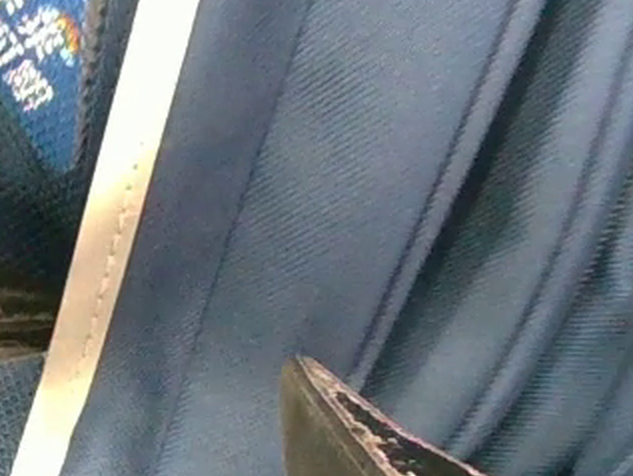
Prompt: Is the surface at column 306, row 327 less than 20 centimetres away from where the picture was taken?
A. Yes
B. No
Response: A

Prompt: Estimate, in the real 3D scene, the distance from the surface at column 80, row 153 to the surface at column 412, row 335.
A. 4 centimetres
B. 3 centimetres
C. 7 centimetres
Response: C

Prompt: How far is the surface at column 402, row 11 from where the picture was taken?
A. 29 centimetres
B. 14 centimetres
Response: B

